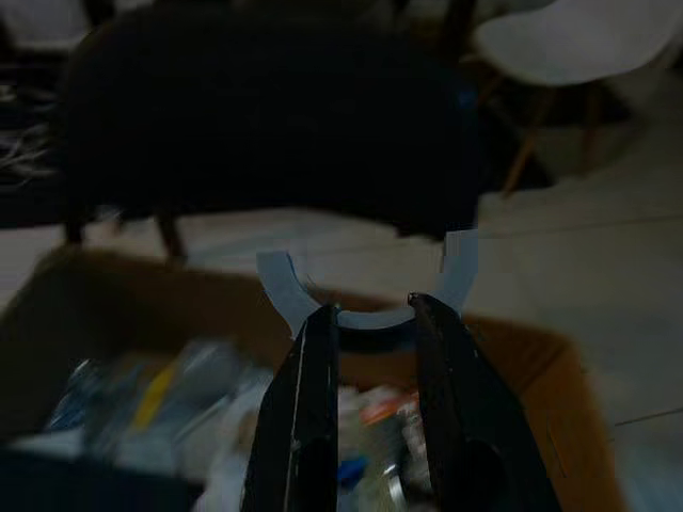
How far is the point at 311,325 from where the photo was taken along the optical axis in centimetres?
9.2

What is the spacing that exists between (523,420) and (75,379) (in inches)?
19.56

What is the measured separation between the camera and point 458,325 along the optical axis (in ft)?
0.29

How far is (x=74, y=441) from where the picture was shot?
15.18 inches

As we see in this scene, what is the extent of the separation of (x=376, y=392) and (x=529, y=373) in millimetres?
147

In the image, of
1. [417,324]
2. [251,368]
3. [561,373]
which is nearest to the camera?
[417,324]

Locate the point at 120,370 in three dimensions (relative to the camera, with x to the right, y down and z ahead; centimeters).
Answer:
(-23.1, 12.7, 45.8)

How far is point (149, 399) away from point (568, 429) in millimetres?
376

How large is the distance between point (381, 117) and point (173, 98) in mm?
194

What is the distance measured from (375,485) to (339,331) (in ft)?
1.03

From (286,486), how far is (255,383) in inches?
16.20

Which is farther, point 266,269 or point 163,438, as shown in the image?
point 163,438

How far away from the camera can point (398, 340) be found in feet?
0.37

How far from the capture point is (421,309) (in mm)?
98

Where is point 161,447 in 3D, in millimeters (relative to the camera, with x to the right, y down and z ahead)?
(-162, 180, 396)

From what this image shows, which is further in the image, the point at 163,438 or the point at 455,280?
the point at 163,438

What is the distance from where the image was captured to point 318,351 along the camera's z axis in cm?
8.4

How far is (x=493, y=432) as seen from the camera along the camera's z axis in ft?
0.22

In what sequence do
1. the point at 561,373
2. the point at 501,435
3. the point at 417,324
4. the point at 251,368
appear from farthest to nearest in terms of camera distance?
1. the point at 251,368
2. the point at 561,373
3. the point at 417,324
4. the point at 501,435

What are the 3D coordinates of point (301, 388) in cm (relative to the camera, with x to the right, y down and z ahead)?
(-0.7, 2.4, 7.5)

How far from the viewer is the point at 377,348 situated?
112 mm

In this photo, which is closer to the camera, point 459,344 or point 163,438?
point 459,344

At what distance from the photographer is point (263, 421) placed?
7.2 centimetres
